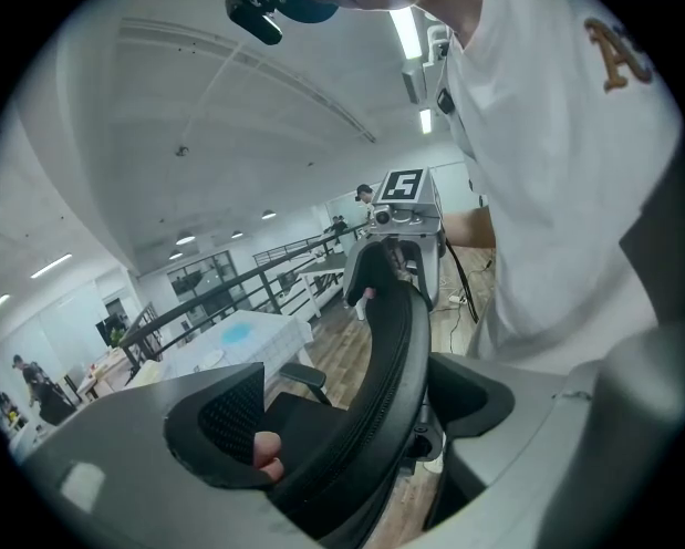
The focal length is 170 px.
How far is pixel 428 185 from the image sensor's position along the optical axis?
182 millimetres

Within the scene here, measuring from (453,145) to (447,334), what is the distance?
505.6 cm

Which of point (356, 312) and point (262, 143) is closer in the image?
point (356, 312)

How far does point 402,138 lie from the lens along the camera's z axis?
3929mm

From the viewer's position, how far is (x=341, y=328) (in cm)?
203.0

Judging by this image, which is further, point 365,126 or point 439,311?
point 365,126

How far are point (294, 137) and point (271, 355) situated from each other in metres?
4.485

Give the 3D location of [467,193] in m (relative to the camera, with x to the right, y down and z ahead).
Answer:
(3.519, -2.292, 3.792)

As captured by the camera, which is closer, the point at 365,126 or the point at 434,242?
the point at 434,242

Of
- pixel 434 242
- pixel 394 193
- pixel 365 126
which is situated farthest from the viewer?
pixel 365 126

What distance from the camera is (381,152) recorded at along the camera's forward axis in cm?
436.0

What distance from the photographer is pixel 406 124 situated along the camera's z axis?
3486mm

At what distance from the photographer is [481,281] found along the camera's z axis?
194.7cm

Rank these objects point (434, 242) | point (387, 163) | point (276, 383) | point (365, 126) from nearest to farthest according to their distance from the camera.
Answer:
1. point (434, 242)
2. point (276, 383)
3. point (365, 126)
4. point (387, 163)

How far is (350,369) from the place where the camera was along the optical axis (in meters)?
1.392

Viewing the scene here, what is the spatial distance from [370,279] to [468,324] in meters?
1.747

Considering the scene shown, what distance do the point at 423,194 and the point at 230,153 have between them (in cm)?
438.6

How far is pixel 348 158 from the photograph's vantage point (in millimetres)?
4831

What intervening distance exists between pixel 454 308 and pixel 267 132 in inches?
175.97

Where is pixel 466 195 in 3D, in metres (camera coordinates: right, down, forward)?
(3.496, -2.235, 3.828)

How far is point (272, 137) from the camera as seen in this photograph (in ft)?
9.586

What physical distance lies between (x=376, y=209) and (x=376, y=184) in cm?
552.1

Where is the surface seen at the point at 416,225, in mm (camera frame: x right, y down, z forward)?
(94, -63, 198)
